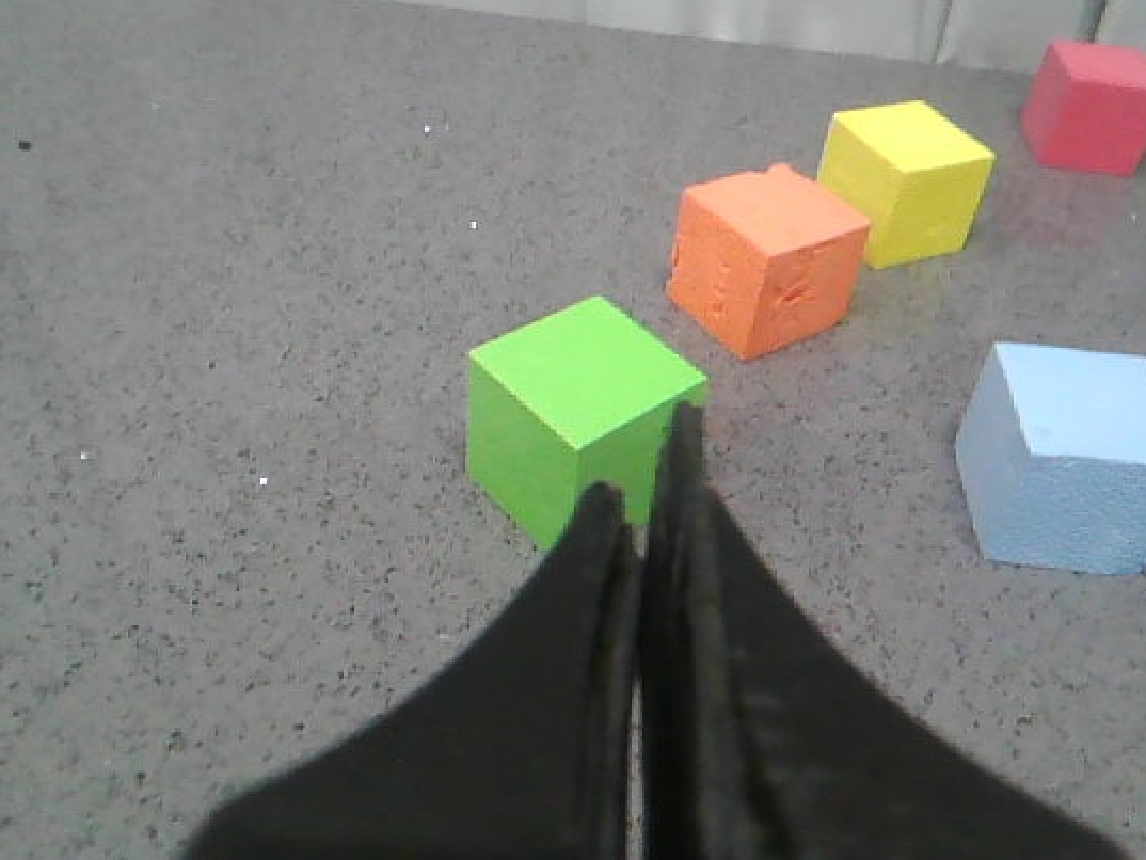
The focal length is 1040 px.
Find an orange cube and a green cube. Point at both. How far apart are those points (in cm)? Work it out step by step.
Orange cube: pixel (769, 250), depth ≈ 43.4 cm
Green cube: pixel (573, 395), depth ≈ 34.8 cm
Offset across the image ≈ 9.2 cm
Depth offset = 43.4 - 34.8 = 8.6 cm
Total distance = sqrt(offset across the image^2 + depth offset^2) = sqrt(9.2^2 + 8.6^2) = 12.6 cm
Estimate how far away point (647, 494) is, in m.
0.38
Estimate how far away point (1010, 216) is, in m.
0.60
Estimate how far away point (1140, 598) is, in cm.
38.8
